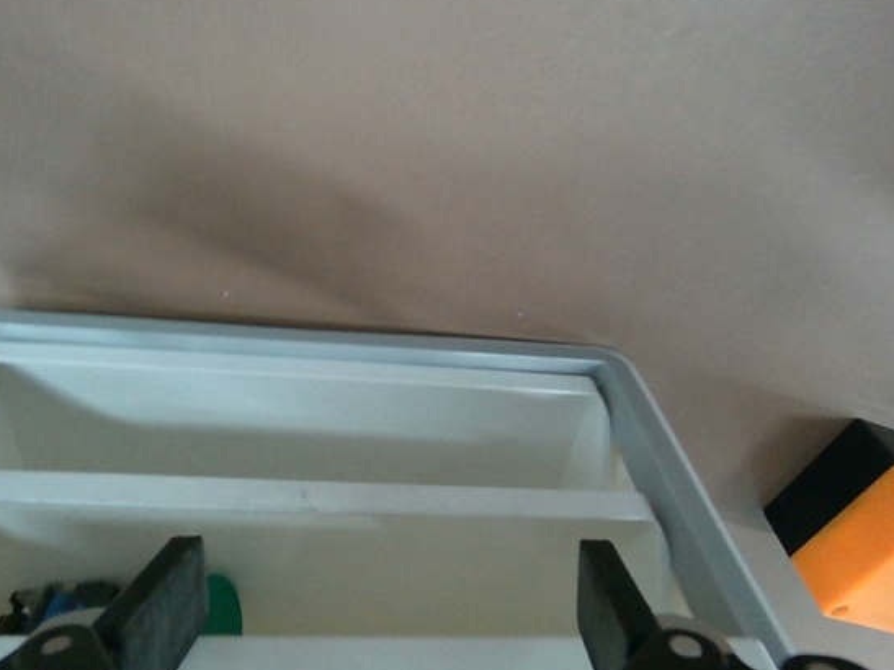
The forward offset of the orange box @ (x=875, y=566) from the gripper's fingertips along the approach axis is 117 mm.
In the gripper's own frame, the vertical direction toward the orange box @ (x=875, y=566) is down.
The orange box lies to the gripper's right.
